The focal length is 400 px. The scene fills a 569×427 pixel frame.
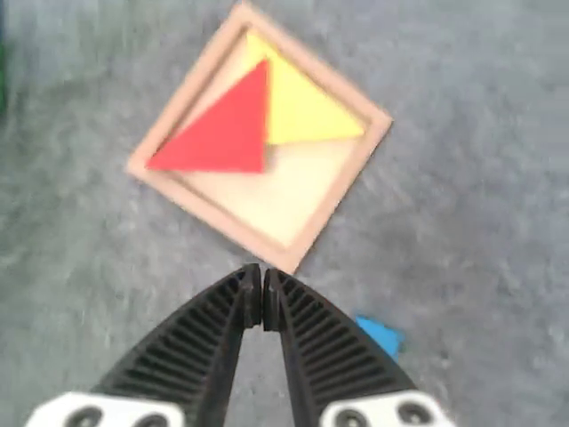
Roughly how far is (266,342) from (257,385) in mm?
29

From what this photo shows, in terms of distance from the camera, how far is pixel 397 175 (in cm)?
27.5

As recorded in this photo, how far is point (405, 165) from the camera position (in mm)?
276

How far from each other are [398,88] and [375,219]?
0.090 metres

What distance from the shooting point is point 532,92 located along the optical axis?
29.1 centimetres

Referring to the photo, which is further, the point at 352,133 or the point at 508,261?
the point at 508,261

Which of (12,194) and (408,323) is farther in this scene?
(408,323)

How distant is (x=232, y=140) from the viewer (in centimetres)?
25.2

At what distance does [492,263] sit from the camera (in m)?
0.289

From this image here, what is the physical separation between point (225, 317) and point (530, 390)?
29.1 cm

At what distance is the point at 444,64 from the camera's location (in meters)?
0.278

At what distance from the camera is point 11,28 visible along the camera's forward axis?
0.232 m

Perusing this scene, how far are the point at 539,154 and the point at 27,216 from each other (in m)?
0.343

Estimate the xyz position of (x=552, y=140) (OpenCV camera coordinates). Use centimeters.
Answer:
(19.0, -5.4, 29.5)

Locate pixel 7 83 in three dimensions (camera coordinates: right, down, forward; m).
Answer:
(-0.166, -0.076, 0.232)

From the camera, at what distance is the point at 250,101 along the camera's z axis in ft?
0.836

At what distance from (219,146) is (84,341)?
14.3 centimetres

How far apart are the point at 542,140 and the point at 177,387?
309 mm

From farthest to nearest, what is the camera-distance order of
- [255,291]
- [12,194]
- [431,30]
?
[431,30] > [12,194] > [255,291]

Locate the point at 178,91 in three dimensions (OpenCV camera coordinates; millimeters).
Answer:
(-71, -75, 247)

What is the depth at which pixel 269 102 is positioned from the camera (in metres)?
0.257

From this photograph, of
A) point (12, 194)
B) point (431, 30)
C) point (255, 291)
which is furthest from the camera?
point (431, 30)
